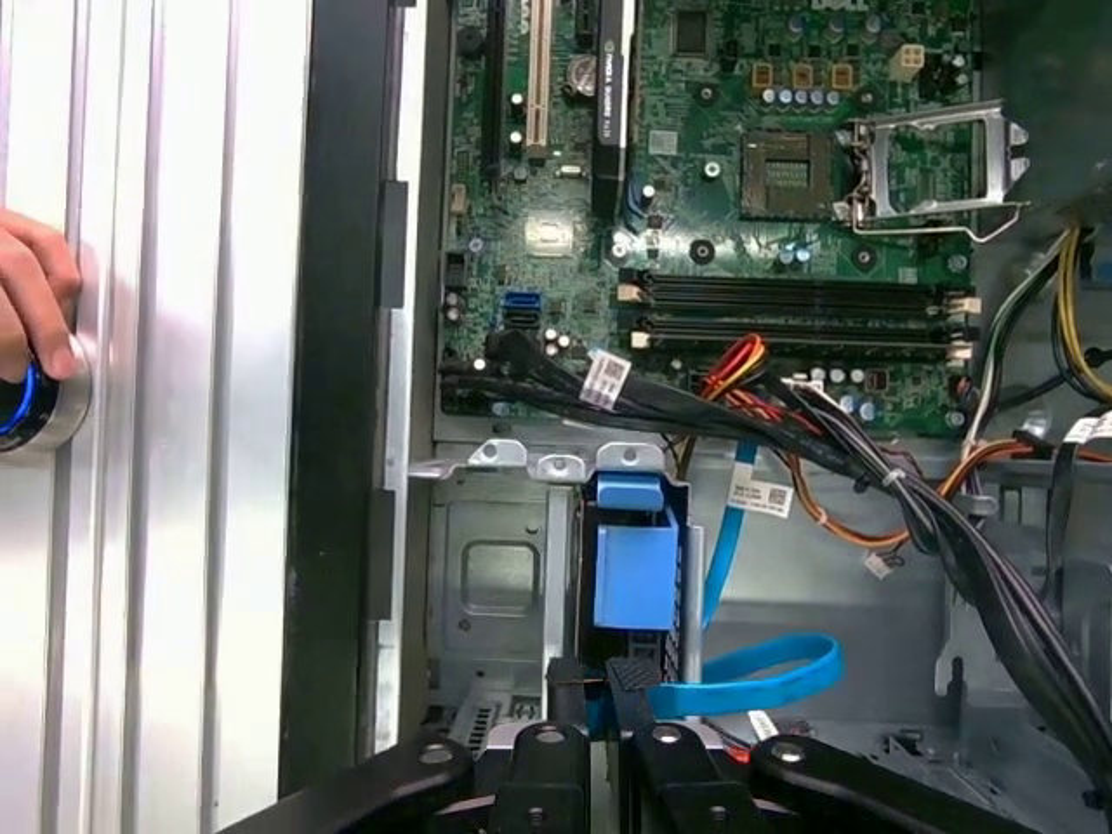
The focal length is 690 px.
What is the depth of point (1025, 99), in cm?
29.2
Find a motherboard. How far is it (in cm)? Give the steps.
Pixel: (654, 165)
Opposite edges: (448, 214), (953, 218)
Size in the image = √((953 − 448)² + (218 − 214)²) = 505 px
Actual size ≈ 23.0 cm
Depth = focal length × actual size ÷ size in the image = 690 × 23.0 ÷ 505 = 31.4 cm
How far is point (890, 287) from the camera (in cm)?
31.0
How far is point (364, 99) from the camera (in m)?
0.165
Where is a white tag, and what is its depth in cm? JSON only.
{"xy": [608, 372], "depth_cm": 24.3}
